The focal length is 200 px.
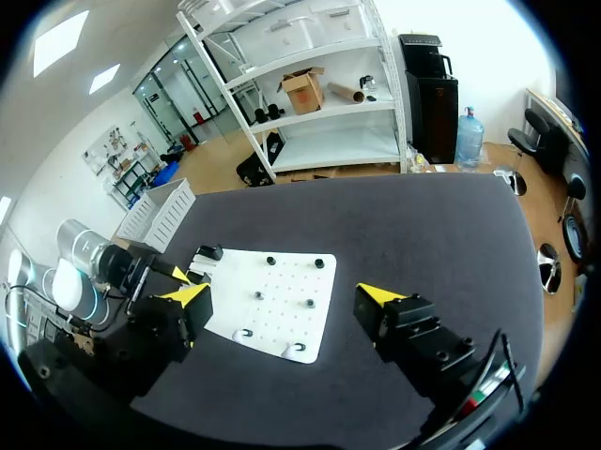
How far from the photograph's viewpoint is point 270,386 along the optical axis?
0.190 m

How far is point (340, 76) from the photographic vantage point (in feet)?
4.149

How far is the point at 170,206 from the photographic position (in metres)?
0.497

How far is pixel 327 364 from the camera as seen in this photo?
0.627 ft

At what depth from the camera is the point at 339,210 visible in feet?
1.124

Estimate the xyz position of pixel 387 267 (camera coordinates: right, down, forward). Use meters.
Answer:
(0.136, 0.068, 0.244)

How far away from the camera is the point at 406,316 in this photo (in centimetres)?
6.2

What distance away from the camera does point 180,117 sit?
11.980 ft

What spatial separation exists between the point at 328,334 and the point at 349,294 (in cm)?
6.0

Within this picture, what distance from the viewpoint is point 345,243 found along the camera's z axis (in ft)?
0.972

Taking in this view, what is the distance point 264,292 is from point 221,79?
147.5 cm

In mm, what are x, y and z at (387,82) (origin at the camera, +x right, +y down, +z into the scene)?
(775, -1072, 1136)

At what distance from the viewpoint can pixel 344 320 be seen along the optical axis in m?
0.222

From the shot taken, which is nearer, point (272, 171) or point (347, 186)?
point (347, 186)

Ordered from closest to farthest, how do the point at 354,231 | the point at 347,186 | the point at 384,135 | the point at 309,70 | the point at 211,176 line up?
the point at 354,231, the point at 347,186, the point at 309,70, the point at 384,135, the point at 211,176

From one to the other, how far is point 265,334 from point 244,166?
1904mm

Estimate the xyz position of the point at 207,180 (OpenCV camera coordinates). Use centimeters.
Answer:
(-110.6, -52.0, 251.5)

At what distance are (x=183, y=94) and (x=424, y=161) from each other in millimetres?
4759

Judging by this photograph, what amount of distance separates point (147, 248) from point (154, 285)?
0.153 m

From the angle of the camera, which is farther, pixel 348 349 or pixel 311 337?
pixel 311 337

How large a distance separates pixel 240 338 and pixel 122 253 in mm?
241

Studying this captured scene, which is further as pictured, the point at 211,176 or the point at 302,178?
the point at 211,176

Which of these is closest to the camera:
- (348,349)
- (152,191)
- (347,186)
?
(348,349)
